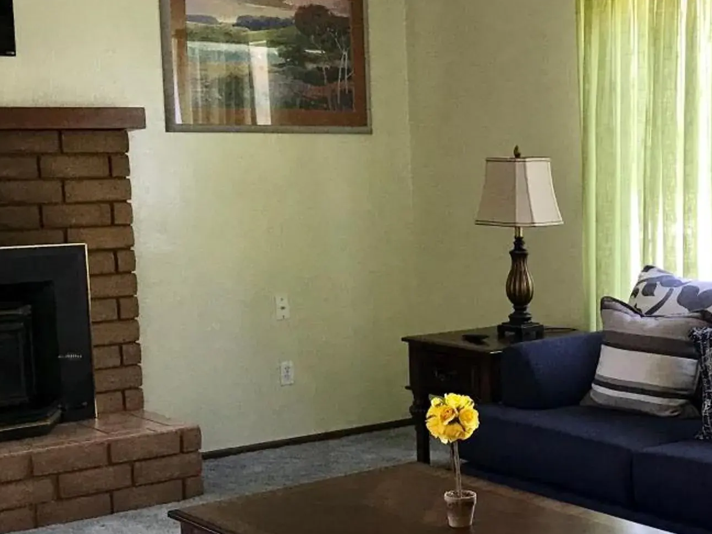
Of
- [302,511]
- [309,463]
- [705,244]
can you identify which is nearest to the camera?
[302,511]

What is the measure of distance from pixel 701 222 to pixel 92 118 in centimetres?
238

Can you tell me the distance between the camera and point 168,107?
5704 millimetres

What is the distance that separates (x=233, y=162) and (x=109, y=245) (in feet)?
2.31

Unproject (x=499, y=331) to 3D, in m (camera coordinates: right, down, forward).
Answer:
(0.57, 0.25, 5.18)

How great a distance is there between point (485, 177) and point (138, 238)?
149cm

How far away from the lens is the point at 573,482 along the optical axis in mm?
3981

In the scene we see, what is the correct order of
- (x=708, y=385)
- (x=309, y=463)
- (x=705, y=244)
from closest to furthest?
(x=708, y=385) < (x=705, y=244) < (x=309, y=463)

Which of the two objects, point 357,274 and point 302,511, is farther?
point 357,274

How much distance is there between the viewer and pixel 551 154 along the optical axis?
5557 mm

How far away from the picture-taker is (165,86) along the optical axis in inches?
224

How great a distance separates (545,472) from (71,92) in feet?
8.41

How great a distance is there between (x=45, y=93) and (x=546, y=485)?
2.61m

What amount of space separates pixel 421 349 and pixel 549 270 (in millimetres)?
775

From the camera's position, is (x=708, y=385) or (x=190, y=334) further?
(x=190, y=334)

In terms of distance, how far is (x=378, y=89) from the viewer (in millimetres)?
6282

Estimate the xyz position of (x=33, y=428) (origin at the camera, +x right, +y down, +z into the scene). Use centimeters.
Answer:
(-119, 61, 509)

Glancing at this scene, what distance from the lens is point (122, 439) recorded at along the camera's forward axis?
197 inches

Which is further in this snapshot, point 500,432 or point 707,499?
point 500,432

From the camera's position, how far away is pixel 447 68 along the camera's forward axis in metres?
6.11

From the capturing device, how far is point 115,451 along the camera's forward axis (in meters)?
4.97

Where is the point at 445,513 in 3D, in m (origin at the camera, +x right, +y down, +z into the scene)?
(0.20, 0.55, 2.93)

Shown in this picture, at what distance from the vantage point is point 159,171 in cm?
570
